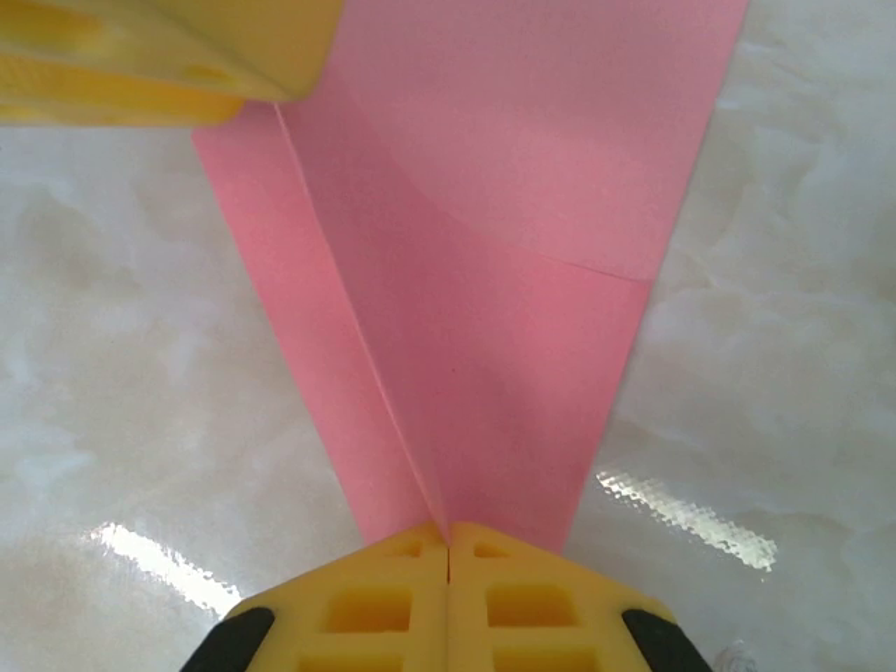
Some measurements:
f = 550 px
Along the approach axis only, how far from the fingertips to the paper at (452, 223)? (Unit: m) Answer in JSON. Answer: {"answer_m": 0.034}
